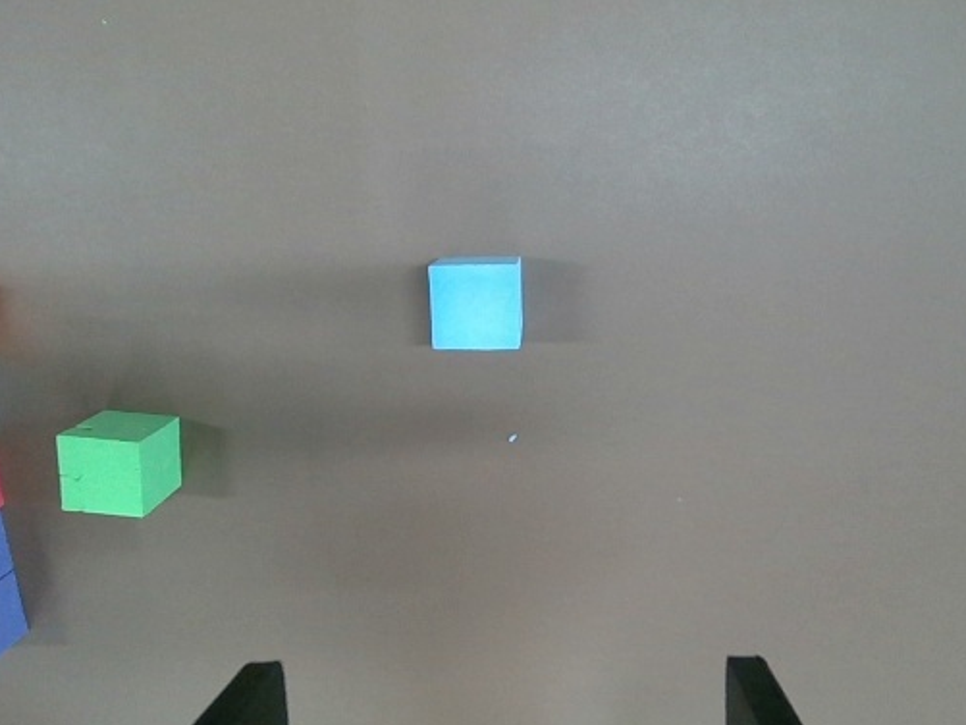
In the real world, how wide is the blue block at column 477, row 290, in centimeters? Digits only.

6.2

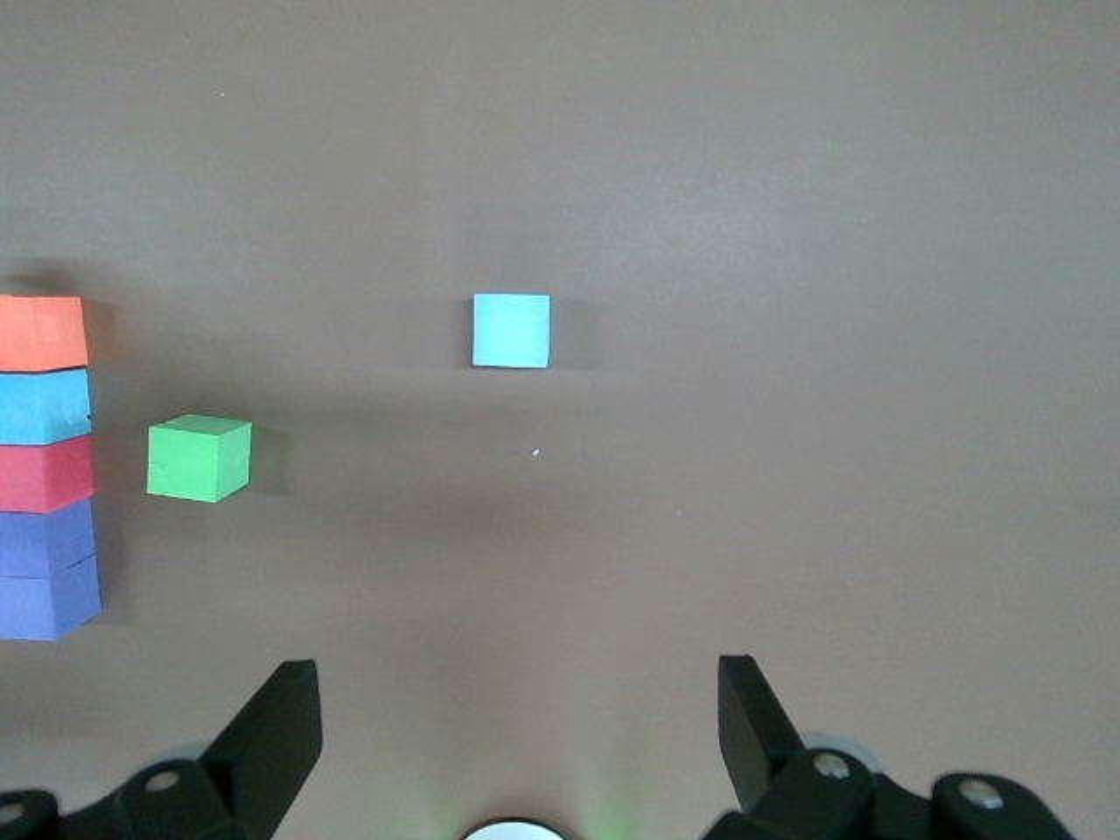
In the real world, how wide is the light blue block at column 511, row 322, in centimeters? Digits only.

6.0

